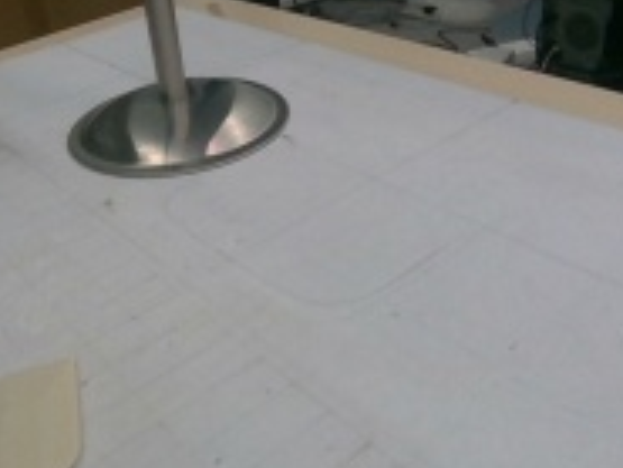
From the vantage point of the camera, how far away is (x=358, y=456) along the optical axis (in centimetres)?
24.5

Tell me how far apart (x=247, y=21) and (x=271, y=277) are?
417mm

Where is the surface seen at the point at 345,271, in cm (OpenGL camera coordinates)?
(1.4, -1.6, -33.1)

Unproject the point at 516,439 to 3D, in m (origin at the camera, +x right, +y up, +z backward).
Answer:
(0.065, -0.065, -0.248)

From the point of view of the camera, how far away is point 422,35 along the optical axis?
248.6 cm

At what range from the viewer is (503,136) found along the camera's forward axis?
431 millimetres

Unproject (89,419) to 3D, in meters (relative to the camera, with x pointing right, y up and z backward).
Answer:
(-0.082, -0.068, -0.264)

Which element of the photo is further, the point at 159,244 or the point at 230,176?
the point at 230,176

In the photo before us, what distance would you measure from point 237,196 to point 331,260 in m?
0.081

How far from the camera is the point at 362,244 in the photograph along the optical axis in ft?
1.139

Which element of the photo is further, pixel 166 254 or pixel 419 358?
pixel 166 254

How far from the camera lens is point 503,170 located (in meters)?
0.396

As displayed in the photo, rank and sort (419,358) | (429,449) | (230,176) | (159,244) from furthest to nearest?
1. (230,176)
2. (159,244)
3. (419,358)
4. (429,449)

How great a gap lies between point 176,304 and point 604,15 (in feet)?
4.977

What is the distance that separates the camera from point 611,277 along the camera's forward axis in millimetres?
315

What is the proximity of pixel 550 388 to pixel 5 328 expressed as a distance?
0.221m

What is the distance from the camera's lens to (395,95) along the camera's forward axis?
490 millimetres

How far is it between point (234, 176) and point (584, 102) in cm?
21.8

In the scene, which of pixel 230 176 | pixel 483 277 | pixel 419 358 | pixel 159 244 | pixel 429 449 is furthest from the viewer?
pixel 230 176

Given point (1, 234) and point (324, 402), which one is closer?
point (324, 402)

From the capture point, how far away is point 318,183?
0.400 m

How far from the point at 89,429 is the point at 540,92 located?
350mm

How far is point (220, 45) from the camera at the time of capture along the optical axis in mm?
614
